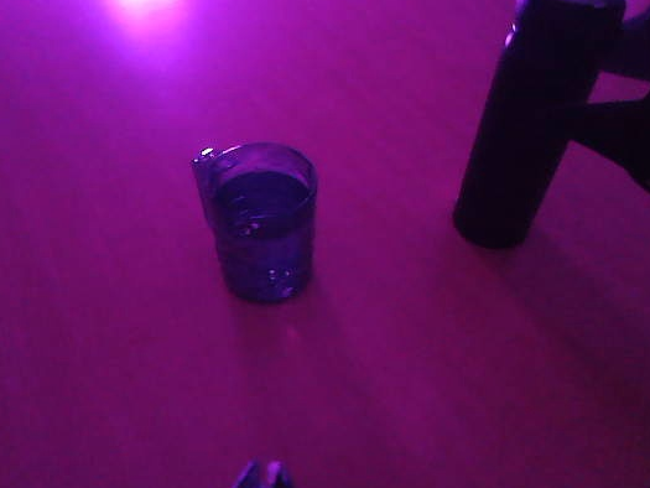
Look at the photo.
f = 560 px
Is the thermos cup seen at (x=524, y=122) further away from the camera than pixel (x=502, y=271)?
no

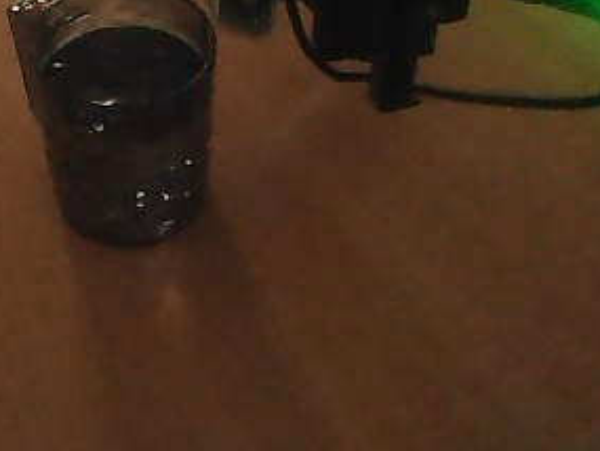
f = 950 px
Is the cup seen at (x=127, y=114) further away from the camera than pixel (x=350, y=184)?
no

